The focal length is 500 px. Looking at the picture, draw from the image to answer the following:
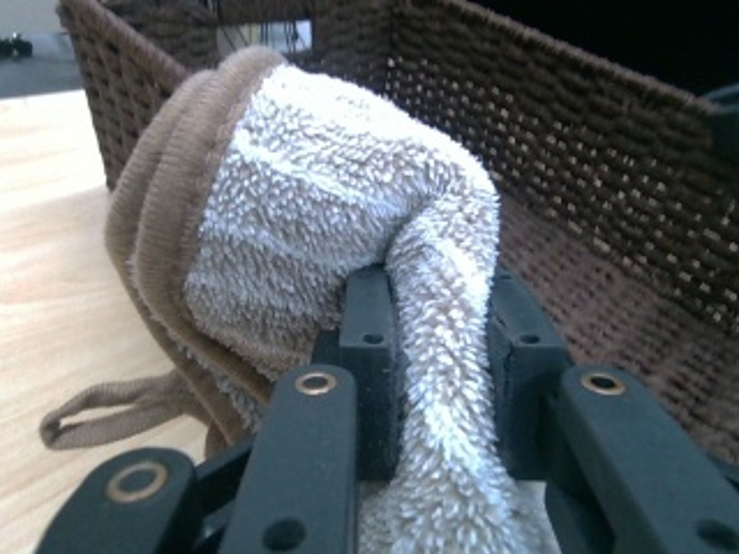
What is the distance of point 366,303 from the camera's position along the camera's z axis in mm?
88

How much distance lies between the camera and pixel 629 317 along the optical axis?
30.9 centimetres

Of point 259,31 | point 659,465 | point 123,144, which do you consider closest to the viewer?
point 659,465

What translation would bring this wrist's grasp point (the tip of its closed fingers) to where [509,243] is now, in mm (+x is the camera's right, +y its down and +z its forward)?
(86, -31, 235)

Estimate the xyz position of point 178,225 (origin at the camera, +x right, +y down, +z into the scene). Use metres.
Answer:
(-0.036, -0.010, 0.095)

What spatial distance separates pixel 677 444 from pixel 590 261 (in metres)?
0.311

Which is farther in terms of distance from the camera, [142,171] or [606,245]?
[606,245]

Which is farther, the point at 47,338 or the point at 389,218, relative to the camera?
the point at 47,338

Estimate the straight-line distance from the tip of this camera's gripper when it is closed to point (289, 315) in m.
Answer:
0.030

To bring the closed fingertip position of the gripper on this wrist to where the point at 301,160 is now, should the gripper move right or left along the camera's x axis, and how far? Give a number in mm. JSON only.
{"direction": "left", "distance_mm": 25}

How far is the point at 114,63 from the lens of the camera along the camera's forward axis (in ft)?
0.819

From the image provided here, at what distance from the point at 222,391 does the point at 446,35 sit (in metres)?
0.342

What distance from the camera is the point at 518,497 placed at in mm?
77

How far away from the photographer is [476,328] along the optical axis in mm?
86

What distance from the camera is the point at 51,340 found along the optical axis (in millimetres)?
237

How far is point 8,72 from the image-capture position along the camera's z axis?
68.68 inches

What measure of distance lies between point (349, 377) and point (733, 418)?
0.277 m

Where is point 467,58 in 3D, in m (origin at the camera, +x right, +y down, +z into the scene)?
(0.074, -0.163, 0.373)

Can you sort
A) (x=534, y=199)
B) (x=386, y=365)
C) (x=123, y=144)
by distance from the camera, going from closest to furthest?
(x=386, y=365) → (x=123, y=144) → (x=534, y=199)

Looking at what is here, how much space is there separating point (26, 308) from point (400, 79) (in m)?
0.325

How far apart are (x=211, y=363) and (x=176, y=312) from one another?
0.058ft

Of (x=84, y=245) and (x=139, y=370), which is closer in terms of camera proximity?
(x=139, y=370)

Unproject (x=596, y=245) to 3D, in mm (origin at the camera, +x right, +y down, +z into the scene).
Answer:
(162, -22, 352)

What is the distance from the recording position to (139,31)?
29.2cm

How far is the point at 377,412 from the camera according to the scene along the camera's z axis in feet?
0.251

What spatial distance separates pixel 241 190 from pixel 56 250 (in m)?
0.243

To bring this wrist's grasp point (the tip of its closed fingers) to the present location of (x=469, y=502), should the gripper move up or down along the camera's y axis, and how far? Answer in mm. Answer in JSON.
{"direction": "down", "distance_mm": 25}
